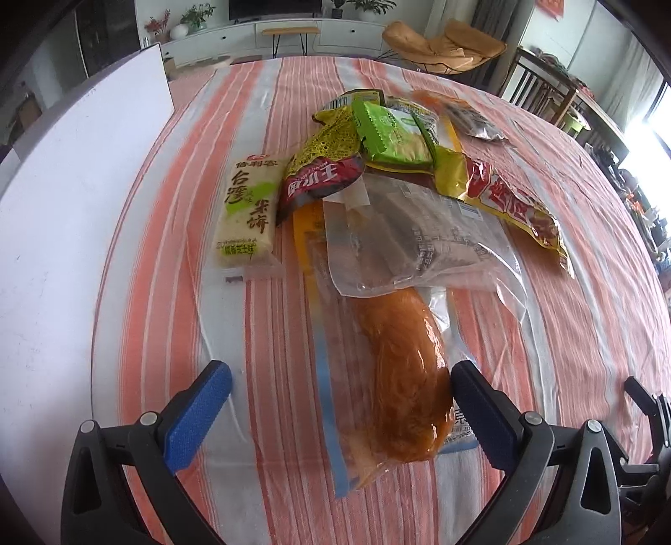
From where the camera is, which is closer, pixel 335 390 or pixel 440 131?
pixel 335 390

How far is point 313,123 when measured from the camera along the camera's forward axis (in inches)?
7.93

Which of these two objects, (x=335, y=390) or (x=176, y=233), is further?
(x=176, y=233)

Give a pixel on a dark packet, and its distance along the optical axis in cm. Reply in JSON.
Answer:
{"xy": [474, 118], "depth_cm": 22.3}

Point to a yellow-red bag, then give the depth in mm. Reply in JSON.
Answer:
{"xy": [511, 201], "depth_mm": 157}

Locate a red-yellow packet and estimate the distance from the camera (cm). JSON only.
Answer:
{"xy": [322, 172], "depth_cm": 13.3}

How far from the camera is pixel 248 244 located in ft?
0.410

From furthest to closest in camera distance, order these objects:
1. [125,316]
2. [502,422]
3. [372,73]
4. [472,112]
[372,73] > [472,112] > [125,316] > [502,422]

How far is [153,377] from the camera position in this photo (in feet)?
0.343

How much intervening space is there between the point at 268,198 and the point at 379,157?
0.071 metres

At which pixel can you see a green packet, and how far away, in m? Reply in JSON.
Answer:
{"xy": [389, 131], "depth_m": 0.149}

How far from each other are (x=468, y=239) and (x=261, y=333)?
4.85 inches

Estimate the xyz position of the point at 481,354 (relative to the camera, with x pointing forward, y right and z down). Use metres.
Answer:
(0.128, 0.081, 0.038)

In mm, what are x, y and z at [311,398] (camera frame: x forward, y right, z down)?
(112, -13, 52)

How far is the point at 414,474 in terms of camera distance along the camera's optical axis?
9.9 cm

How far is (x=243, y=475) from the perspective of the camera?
91 millimetres

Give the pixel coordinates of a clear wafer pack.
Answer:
(420, 234)

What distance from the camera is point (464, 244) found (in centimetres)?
13.2

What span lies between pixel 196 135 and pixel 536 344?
0.329 metres

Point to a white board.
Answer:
[63,201]

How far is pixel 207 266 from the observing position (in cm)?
13.3

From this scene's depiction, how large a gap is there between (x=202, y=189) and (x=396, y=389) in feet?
0.578

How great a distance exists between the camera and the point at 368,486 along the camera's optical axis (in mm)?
95
